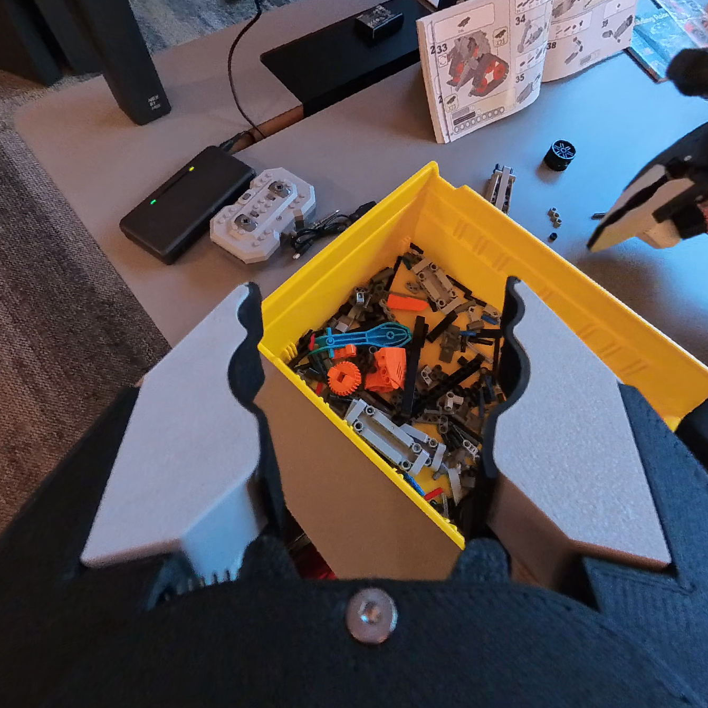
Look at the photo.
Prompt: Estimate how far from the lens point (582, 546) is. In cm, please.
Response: 6.1

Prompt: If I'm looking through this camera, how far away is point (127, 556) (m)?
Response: 0.066

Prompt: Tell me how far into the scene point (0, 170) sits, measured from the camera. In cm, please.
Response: 126.3

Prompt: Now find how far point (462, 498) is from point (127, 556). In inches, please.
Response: 12.6

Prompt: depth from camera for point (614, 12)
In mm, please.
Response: 495

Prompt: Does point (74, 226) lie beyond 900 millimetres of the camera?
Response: Yes.

